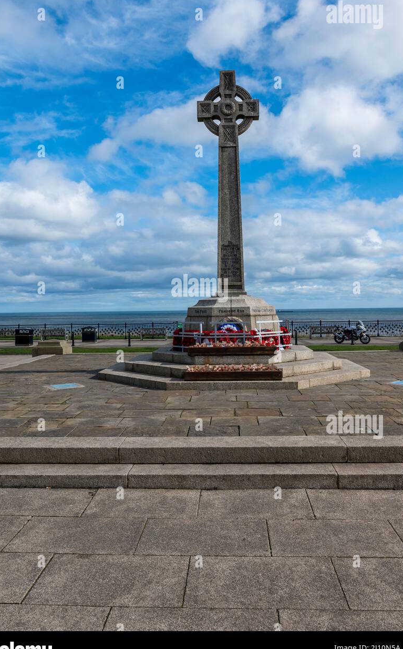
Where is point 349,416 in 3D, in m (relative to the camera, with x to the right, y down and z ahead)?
(2.28, 1.42, 7.17)

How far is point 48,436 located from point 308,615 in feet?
14.2

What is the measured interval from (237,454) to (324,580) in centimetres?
230

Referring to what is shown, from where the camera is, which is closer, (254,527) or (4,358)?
(254,527)

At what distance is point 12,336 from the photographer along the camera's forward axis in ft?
116

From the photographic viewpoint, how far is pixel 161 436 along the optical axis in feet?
20.7

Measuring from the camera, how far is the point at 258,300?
14282 millimetres

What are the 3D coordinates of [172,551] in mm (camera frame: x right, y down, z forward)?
(-251, 1931, 3988)

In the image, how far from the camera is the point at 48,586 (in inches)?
139

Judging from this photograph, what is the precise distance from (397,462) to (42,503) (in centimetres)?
420

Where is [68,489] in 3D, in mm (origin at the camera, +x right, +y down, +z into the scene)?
(-1573, 1941, 5493)

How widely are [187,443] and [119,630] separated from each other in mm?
2985

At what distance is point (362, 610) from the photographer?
3.19 metres

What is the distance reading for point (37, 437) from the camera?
6406 millimetres

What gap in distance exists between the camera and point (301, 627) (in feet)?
9.94

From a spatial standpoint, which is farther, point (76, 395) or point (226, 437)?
point (76, 395)

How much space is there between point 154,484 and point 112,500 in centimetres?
56

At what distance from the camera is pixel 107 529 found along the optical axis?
173 inches

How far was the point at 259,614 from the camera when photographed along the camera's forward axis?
316cm

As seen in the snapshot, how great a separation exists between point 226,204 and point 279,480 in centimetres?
1069

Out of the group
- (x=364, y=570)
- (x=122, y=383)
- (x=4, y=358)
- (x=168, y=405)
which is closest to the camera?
(x=364, y=570)
